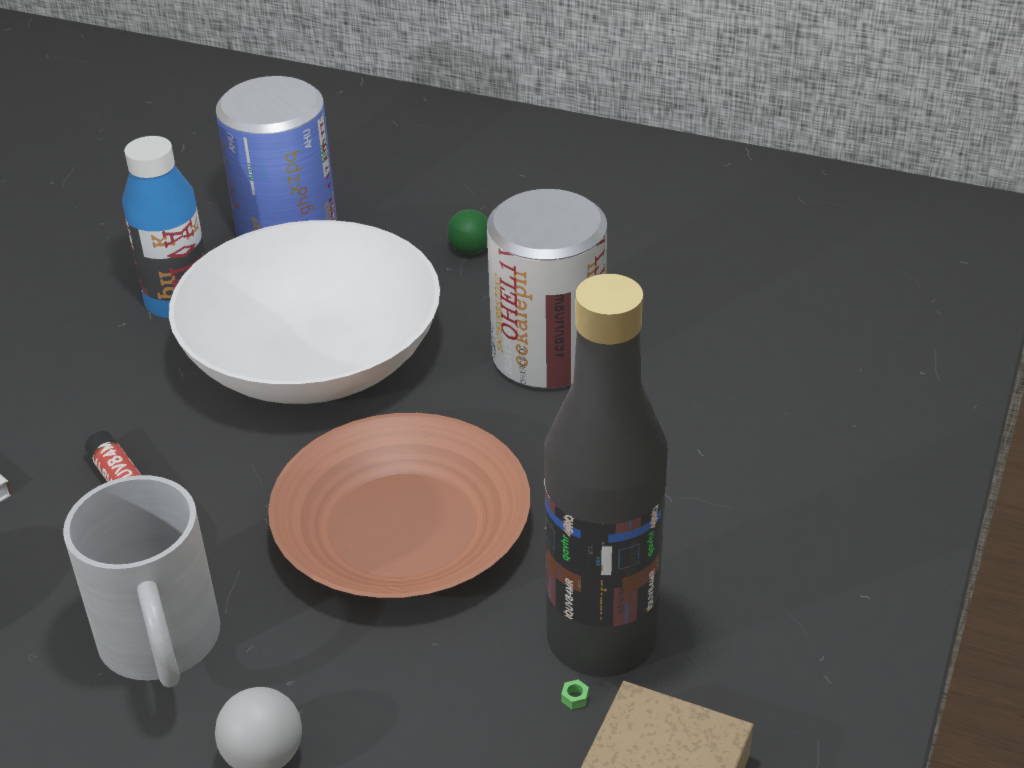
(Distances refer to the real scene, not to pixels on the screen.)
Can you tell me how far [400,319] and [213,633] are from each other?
27.7 centimetres

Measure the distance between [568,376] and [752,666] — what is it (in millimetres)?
245

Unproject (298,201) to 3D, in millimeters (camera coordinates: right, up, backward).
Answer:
(-150, 128, -1086)

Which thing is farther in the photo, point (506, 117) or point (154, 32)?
point (154, 32)

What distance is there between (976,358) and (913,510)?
0.154 meters

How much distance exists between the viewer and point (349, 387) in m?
0.948

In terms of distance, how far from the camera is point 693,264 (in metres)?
1.099

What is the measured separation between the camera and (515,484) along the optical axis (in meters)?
0.903

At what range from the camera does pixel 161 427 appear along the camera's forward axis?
980 millimetres

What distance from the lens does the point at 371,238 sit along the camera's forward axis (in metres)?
1.055

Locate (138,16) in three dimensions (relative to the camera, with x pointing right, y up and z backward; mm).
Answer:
(-331, 325, -1372)

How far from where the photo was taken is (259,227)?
1098 mm

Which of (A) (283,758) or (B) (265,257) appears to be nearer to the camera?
(A) (283,758)

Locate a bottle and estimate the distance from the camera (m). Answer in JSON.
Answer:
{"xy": [160, 220], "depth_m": 1.014}

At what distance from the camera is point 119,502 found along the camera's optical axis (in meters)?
0.825

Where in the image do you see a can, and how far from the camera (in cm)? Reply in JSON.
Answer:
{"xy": [275, 153], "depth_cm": 105.6}

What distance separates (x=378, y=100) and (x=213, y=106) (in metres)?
0.136

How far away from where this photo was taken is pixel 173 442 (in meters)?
0.969

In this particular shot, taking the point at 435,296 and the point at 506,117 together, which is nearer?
the point at 435,296
